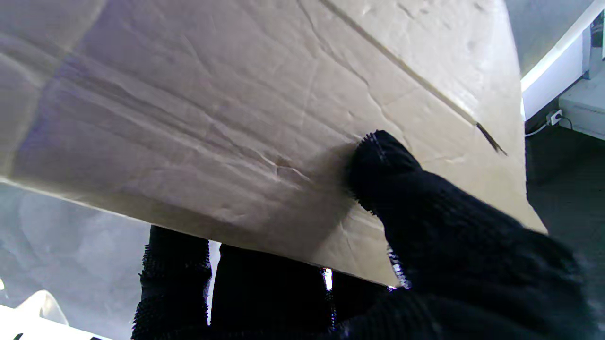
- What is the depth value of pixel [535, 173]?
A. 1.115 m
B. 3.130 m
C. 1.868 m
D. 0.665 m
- C. 1.868 m
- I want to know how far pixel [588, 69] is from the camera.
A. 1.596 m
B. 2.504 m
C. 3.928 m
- A. 1.596 m
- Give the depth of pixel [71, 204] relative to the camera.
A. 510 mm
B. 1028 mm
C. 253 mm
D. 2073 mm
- A. 510 mm
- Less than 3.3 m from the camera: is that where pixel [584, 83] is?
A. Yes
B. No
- A. Yes
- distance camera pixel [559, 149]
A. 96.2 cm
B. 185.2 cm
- B. 185.2 cm
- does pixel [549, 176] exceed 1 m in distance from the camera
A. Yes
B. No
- A. Yes
